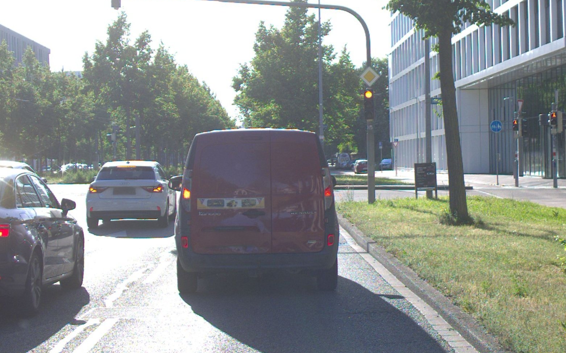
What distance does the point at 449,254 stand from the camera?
55.0ft

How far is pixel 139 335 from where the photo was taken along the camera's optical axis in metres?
10.5

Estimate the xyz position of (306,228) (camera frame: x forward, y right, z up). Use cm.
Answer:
(1291, 24, -54)

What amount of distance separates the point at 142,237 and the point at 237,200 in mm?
11231

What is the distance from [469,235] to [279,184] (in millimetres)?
8384

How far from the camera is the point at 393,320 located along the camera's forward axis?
37.3 ft

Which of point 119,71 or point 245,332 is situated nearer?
point 245,332

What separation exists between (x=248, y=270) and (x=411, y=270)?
3126 millimetres

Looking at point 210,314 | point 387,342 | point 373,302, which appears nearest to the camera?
point 387,342

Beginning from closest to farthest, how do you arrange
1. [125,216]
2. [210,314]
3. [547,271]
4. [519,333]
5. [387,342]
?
1. [519,333]
2. [387,342]
3. [210,314]
4. [547,271]
5. [125,216]

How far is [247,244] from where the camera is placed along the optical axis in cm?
1290

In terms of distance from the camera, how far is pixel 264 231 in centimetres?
1289

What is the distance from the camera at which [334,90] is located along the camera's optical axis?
3025 inches

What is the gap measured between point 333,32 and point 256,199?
65.8 meters

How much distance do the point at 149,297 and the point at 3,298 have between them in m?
3.02

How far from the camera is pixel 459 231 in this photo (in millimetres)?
21825

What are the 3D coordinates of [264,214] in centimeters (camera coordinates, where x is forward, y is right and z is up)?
(1288, -19, -39)

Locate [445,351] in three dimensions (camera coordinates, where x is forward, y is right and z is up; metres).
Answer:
(9.59, 1.26, -1.34)

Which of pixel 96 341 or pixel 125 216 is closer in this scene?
pixel 96 341

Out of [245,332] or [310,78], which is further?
[310,78]

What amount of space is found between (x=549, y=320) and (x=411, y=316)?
71.9 inches

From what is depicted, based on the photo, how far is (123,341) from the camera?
33.5 feet

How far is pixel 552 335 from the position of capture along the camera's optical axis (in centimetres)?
938
